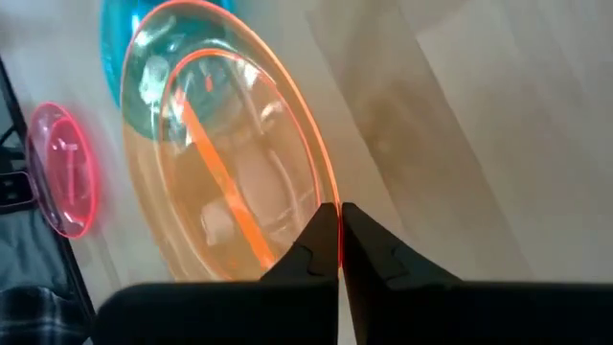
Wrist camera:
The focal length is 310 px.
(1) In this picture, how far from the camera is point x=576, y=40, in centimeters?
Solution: Roughly 12.3 centimeters from the viewpoint.
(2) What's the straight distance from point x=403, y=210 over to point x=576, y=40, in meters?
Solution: That's roughly 0.102 meters.
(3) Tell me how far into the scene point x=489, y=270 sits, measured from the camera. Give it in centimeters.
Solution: Looks like 15.1 centimeters.
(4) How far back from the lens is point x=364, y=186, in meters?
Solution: It's 0.178 meters away.
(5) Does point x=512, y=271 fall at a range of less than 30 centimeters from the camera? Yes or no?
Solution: Yes.
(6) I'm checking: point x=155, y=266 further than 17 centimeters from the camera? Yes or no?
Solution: Yes.
